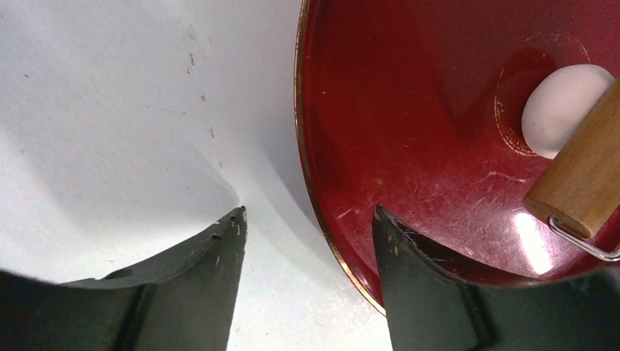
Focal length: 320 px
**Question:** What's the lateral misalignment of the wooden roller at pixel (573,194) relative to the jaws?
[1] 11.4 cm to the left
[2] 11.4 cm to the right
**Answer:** [2] 11.4 cm to the right

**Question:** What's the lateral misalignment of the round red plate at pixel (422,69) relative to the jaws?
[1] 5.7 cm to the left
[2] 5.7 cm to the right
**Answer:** [2] 5.7 cm to the right

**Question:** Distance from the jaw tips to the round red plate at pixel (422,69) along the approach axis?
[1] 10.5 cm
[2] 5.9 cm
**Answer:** [2] 5.9 cm

